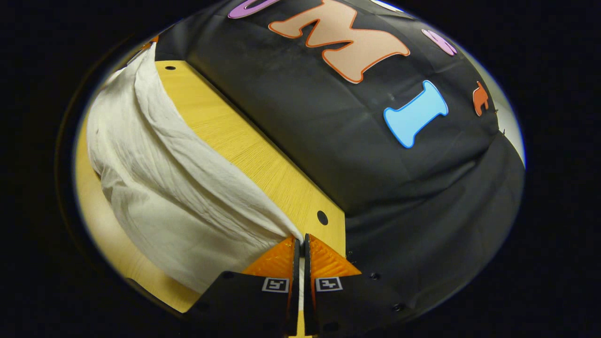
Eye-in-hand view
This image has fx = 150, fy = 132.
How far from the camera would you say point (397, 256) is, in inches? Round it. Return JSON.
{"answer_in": 21}

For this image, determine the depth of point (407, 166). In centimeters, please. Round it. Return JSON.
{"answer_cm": 46}

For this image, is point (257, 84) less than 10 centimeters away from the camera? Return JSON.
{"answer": false}

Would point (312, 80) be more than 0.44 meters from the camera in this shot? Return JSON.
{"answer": false}

